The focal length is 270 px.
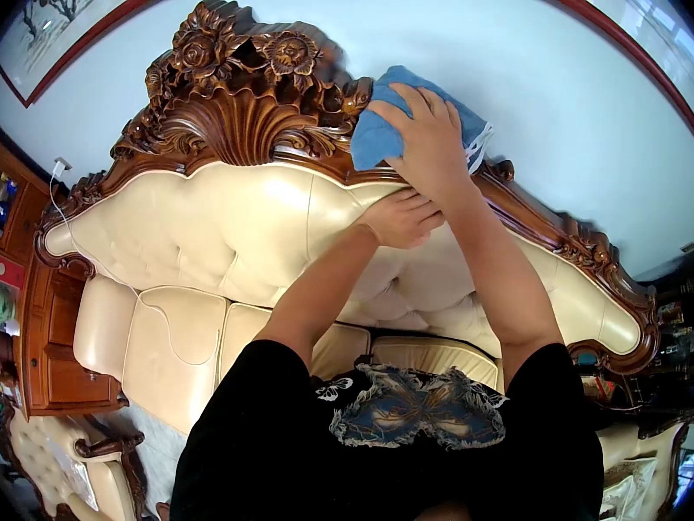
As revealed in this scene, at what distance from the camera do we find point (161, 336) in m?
0.883

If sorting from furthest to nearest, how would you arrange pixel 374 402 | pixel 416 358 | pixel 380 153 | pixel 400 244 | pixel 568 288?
1. pixel 416 358
2. pixel 568 288
3. pixel 400 244
4. pixel 380 153
5. pixel 374 402

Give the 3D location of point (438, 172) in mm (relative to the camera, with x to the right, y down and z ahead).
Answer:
(107, -103, 287)

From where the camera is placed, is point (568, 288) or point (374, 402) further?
point (568, 288)

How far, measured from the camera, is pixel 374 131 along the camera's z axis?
0.304 metres

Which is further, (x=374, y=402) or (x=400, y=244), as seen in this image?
(x=400, y=244)

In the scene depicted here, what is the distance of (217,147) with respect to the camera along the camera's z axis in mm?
388

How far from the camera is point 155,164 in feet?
1.600

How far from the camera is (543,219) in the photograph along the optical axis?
46.7cm

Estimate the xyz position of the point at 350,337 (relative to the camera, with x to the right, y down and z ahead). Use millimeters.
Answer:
(11, 264, 886)

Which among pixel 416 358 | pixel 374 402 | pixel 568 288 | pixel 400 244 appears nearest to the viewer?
pixel 374 402

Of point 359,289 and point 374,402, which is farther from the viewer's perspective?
point 359,289

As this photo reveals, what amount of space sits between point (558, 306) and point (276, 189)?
739 mm

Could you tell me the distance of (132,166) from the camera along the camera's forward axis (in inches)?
20.14

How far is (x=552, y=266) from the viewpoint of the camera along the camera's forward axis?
0.523 m

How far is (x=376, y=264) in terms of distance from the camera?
0.506 m

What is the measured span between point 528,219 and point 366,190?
1.155ft

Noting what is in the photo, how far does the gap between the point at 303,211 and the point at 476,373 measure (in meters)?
0.831

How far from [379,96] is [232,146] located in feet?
0.804

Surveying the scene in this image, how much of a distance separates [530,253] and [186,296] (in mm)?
1203

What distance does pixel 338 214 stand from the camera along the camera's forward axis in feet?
1.577

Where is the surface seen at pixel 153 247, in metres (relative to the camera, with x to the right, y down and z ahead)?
(-0.595, -0.037, 0.660)

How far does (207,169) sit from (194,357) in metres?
0.789
